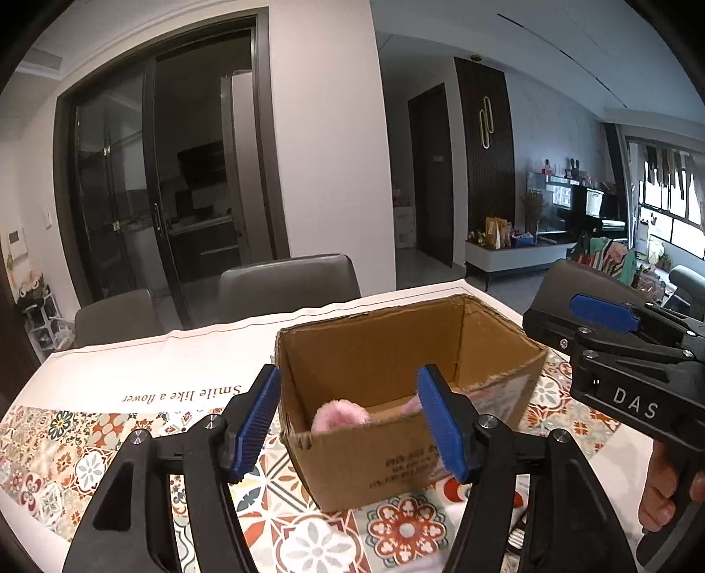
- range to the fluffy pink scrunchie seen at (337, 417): 0.27 m
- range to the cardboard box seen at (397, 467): 0.19 m
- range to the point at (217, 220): 2.86 m
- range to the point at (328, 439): 0.16 m
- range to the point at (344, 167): 1.28 m
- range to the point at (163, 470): 0.06 m
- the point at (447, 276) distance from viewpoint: 2.70 m
